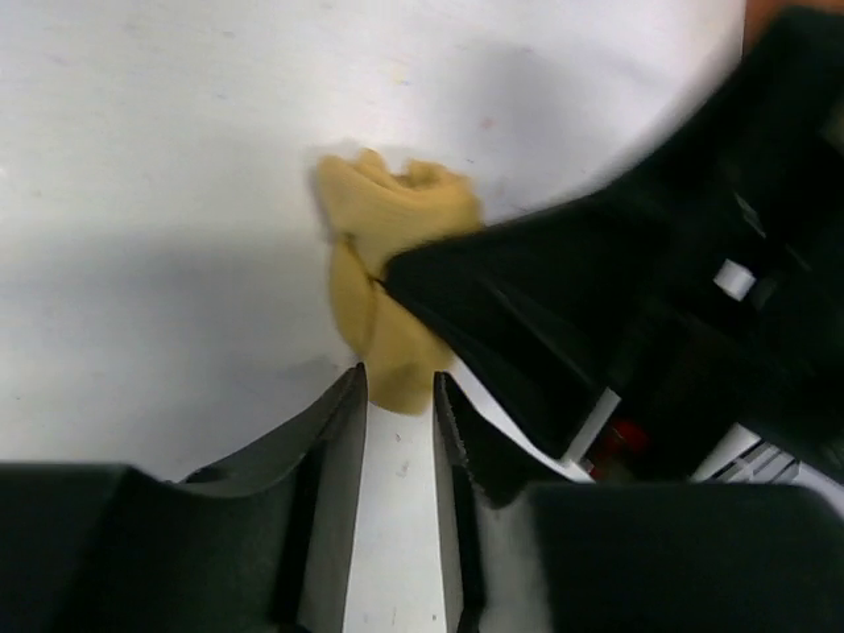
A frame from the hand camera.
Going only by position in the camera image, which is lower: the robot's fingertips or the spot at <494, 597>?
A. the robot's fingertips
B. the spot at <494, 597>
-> B.
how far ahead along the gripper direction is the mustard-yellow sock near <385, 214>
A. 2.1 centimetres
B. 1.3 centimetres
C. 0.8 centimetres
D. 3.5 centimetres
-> D.
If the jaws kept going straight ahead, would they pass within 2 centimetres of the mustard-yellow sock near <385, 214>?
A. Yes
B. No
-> B.
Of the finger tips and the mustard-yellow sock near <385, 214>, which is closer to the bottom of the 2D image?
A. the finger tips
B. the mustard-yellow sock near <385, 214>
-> A.
